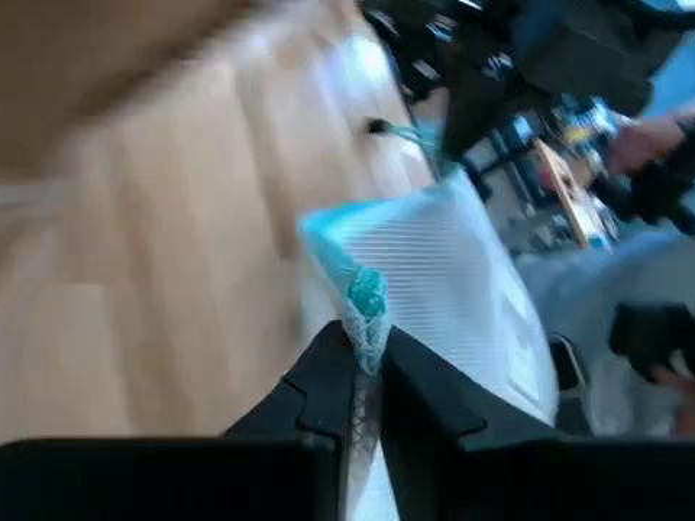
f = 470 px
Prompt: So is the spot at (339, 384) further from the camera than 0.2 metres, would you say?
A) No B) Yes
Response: A) No

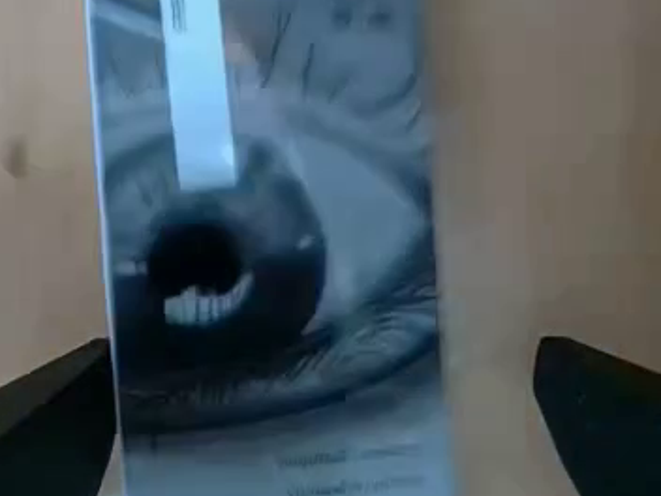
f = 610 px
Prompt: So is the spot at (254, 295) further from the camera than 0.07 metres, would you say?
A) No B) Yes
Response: B) Yes

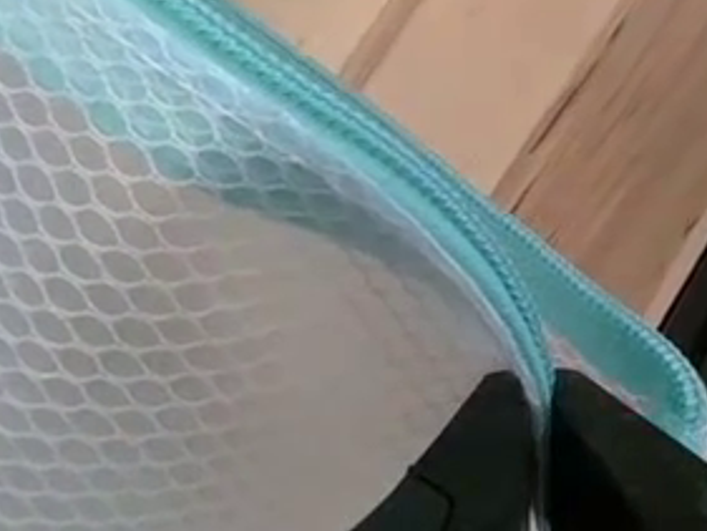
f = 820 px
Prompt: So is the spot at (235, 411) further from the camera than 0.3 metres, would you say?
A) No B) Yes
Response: A) No

